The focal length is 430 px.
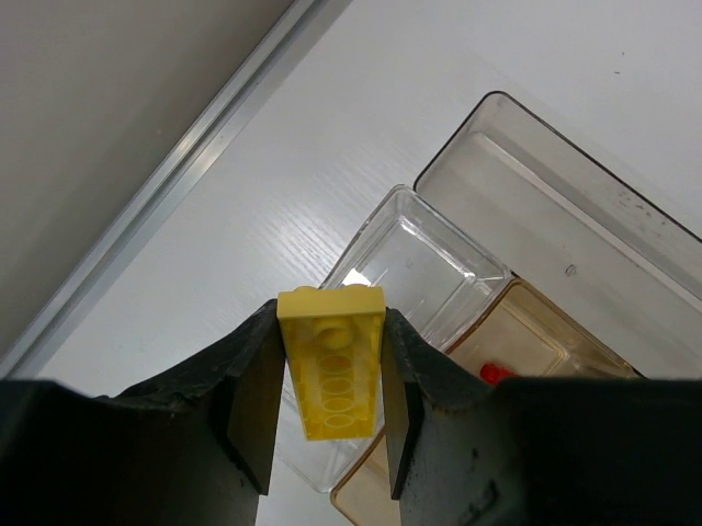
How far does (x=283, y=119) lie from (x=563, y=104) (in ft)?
0.646

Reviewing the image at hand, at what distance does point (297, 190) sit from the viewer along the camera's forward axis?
310 mm

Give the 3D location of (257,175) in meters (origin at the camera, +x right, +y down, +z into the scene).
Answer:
(-0.068, -0.066, 0.313)

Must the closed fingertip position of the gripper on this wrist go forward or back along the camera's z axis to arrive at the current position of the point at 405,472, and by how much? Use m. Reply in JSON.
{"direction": "back", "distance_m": 0.070}

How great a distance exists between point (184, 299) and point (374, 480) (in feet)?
0.604

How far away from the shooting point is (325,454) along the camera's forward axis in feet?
0.982

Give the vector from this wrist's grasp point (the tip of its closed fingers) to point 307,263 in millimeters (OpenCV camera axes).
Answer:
(-25, -19, 157)

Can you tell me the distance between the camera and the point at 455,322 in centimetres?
29.3

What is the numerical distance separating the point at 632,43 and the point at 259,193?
0.919 feet

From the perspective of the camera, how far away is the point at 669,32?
11.49 inches

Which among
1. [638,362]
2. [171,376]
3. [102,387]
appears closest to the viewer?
[171,376]

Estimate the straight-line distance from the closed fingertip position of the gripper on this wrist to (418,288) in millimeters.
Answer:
157

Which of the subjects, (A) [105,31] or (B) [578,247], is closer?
(A) [105,31]

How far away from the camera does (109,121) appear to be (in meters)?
0.291

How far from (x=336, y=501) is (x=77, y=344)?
22.7 cm

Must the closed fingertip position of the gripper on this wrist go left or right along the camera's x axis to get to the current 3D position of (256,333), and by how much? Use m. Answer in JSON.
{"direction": "left", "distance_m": 0.019}

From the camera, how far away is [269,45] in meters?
0.337

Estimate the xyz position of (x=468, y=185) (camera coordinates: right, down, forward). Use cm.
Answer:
(8.2, -5.6, 29.8)

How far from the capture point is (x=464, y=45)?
0.304 meters

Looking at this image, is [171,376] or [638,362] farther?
[638,362]

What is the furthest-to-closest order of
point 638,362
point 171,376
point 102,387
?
point 102,387
point 638,362
point 171,376

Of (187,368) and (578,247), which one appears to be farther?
(578,247)

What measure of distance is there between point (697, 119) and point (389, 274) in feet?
0.761

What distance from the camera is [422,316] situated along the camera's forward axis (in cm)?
29.6

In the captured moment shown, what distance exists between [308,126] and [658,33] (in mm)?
249

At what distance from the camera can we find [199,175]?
0.321 m

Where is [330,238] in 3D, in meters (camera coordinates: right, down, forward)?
(-0.014, -0.020, 0.306)
